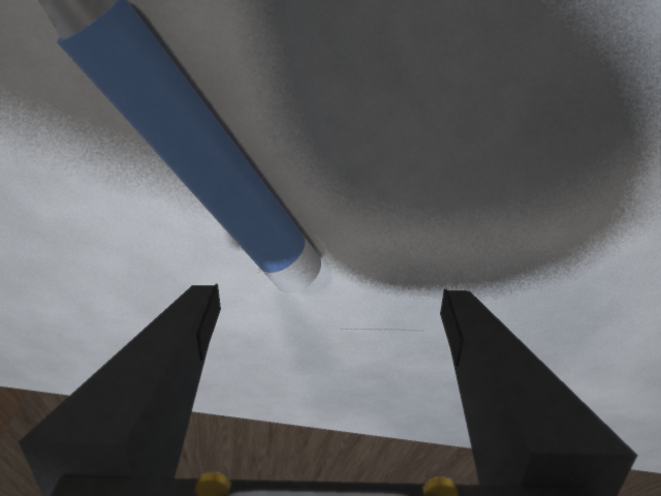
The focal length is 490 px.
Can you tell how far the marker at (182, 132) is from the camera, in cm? ~12.5 centimetres
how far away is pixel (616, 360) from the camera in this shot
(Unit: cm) ~22.3 centimetres
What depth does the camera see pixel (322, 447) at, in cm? ~216.1 centimetres
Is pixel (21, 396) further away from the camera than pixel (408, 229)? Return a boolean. true
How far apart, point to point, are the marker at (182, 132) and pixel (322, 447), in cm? ~223.3 centimetres
